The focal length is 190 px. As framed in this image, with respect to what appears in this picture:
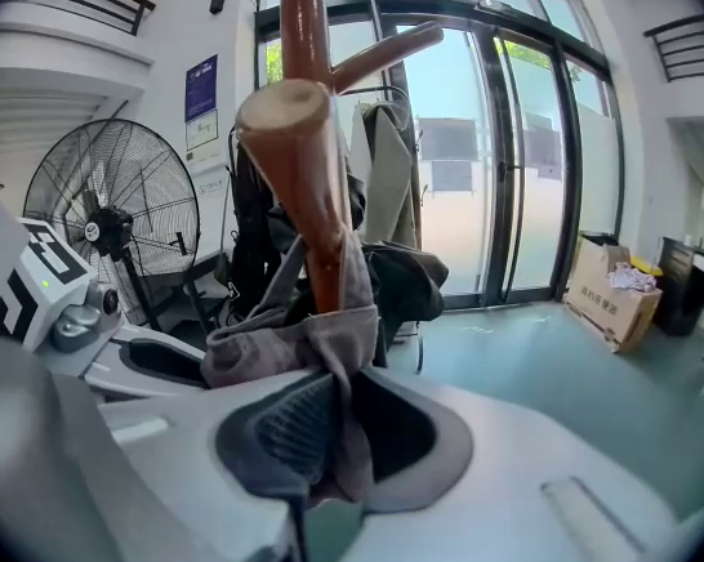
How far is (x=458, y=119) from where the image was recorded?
1009 mm

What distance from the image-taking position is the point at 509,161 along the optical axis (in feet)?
3.514

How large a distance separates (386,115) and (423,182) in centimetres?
70.1

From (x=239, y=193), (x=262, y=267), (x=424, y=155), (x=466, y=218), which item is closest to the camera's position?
(x=239, y=193)

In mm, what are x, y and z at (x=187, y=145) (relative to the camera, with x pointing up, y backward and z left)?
(869, -858, 1063)

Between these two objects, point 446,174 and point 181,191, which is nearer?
point 181,191

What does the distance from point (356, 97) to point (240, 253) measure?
985 millimetres

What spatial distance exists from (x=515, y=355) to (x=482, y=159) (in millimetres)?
1415

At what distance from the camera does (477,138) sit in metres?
1.054

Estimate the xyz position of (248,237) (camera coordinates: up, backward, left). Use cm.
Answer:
(20.2, -84.2, 49.2)

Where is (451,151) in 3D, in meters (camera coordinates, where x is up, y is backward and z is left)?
(0.896, -1.112, -0.702)

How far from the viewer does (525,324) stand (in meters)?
1.305

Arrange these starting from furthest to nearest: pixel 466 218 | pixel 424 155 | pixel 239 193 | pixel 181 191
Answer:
1. pixel 466 218
2. pixel 424 155
3. pixel 239 193
4. pixel 181 191

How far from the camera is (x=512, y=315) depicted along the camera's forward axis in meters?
1.423

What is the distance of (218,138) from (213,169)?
192 mm

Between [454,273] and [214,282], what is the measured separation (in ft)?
6.082

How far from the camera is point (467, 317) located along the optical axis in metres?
1.491

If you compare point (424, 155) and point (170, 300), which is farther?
point (170, 300)

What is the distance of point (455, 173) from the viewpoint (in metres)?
1.175

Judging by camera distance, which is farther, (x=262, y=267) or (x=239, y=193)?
(x=262, y=267)

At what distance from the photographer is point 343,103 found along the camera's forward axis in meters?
0.766

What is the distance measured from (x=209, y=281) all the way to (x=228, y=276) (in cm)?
34.7

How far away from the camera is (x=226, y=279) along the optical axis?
103.6cm
